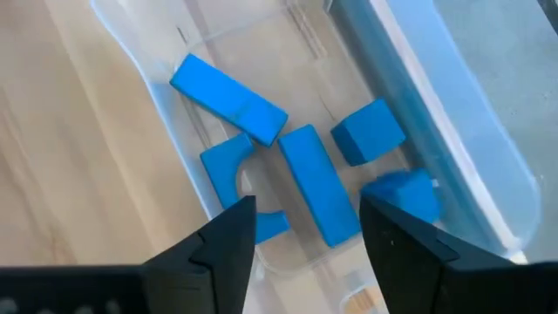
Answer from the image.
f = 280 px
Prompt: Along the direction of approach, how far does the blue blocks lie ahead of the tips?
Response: 6.6 centimeters

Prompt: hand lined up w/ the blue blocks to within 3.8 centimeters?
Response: yes

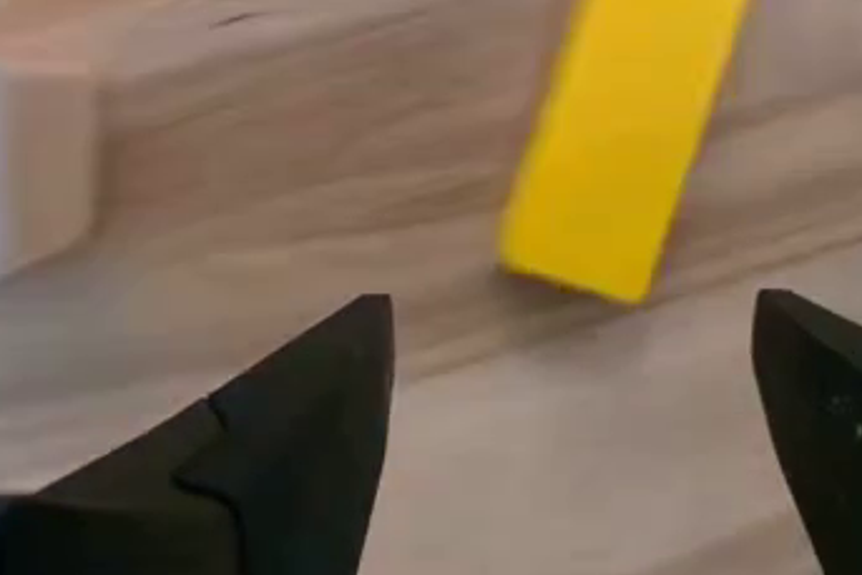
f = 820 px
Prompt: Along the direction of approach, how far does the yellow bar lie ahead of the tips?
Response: 3.4 centimeters

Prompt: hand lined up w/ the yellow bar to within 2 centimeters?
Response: no

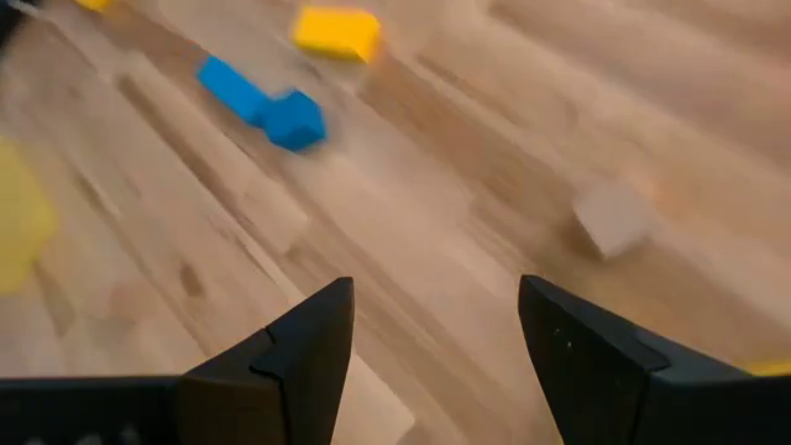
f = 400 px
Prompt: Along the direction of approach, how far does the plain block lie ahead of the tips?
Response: 9.9 centimeters

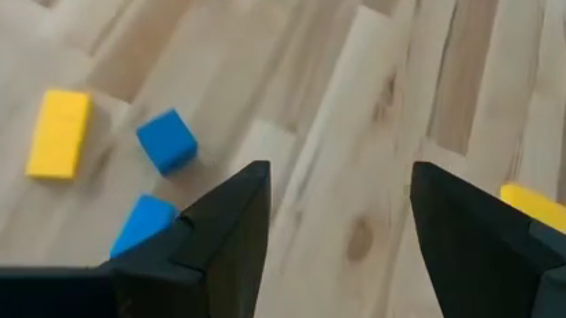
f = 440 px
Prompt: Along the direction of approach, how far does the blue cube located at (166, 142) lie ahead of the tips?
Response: 17.2 centimeters

